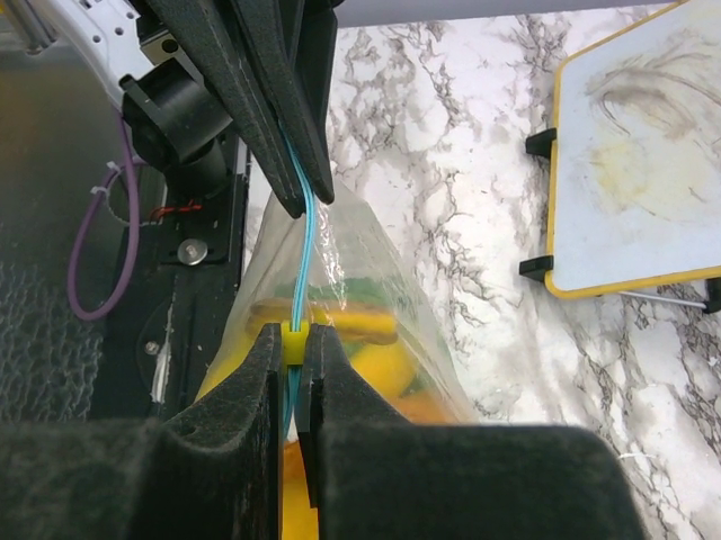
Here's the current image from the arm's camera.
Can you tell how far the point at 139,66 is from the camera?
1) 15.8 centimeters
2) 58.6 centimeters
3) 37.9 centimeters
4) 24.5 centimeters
3
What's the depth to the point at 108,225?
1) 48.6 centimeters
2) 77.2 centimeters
1
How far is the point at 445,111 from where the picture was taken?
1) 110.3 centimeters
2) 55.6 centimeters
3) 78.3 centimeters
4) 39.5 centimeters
2
